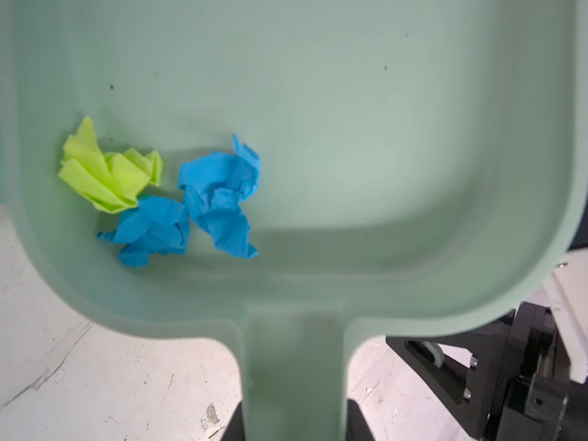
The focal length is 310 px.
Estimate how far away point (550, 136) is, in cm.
7.5
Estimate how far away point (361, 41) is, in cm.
9.5
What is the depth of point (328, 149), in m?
0.101
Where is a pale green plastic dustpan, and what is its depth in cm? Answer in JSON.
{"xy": [403, 89], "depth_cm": 9.7}
